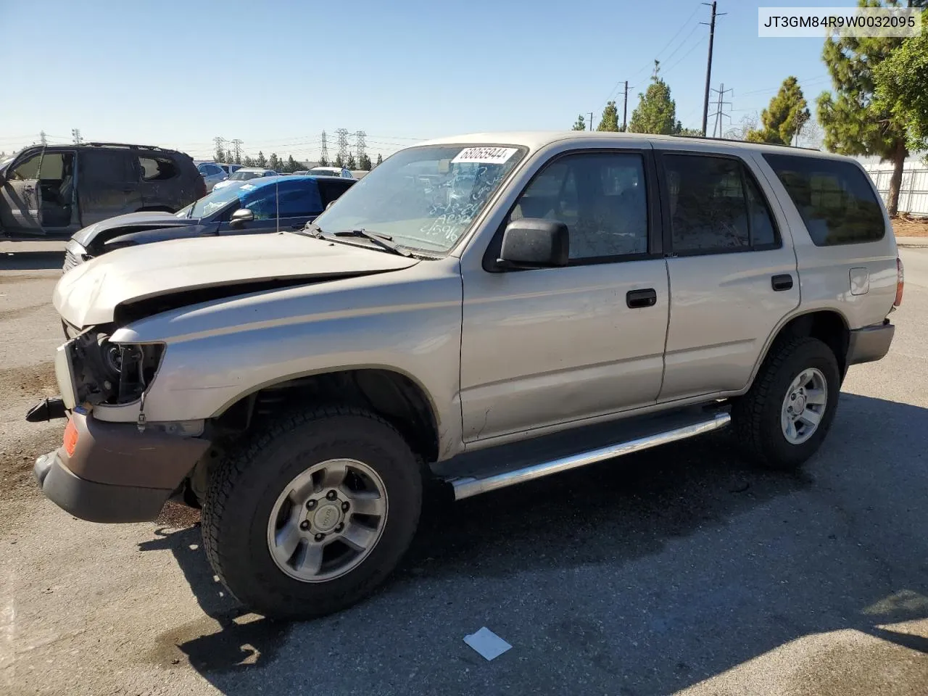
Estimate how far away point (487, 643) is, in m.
2.904
